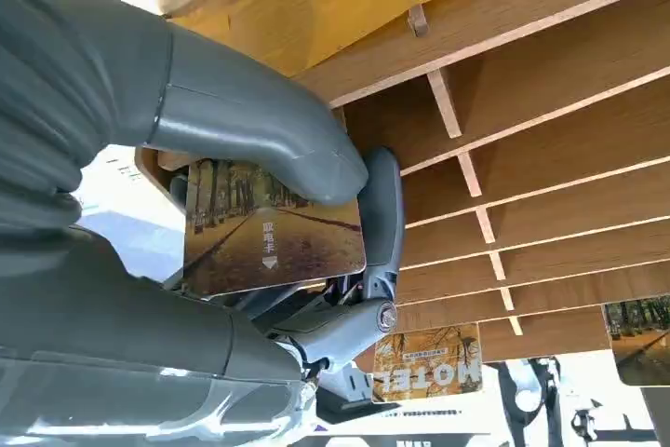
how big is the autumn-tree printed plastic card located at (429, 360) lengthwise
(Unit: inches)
2 inches.
